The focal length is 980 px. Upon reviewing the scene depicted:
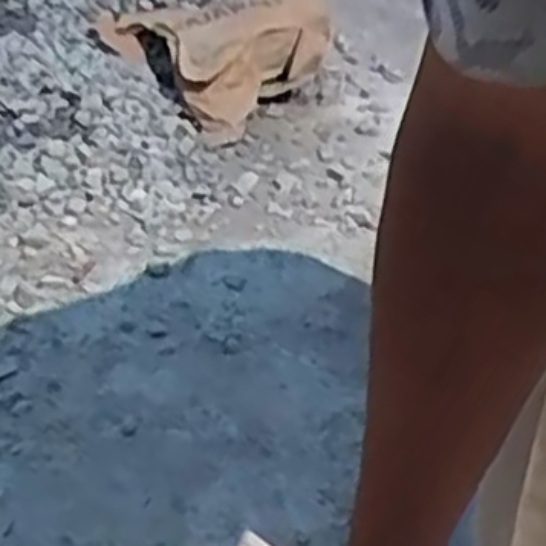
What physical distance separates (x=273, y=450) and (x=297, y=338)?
0.537 feet

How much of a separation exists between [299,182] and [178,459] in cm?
50.3

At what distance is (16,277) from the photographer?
114.3 centimetres

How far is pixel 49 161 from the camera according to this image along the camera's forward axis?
4.210ft

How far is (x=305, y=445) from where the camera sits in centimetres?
98.2

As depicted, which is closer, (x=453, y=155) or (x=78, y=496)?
(x=453, y=155)

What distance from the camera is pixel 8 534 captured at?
872 mm

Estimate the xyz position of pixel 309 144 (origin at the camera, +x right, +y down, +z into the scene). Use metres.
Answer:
(0.054, -0.188, 1.428)

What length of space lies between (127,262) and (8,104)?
0.37 m

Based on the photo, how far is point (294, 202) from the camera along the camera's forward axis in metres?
1.31

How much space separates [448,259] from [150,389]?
68.7cm

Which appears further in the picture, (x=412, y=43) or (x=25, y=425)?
(x=412, y=43)

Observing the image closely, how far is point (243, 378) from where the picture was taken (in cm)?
105.1

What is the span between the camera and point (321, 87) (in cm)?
153.9

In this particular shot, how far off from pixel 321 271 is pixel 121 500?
15.98 inches

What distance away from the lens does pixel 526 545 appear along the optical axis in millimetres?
677

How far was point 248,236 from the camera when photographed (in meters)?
1.24

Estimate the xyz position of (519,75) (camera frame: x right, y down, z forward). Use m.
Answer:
(0.089, -0.071, 0.349)

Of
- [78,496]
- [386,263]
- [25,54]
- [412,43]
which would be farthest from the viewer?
[412,43]

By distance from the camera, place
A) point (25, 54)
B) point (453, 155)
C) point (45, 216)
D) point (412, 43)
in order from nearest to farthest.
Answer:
1. point (453, 155)
2. point (45, 216)
3. point (25, 54)
4. point (412, 43)

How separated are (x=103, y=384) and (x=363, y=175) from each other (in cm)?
52.1

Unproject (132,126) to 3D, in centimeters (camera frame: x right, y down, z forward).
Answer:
(-19.1, -19.9, 134.4)

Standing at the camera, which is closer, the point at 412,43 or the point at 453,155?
the point at 453,155
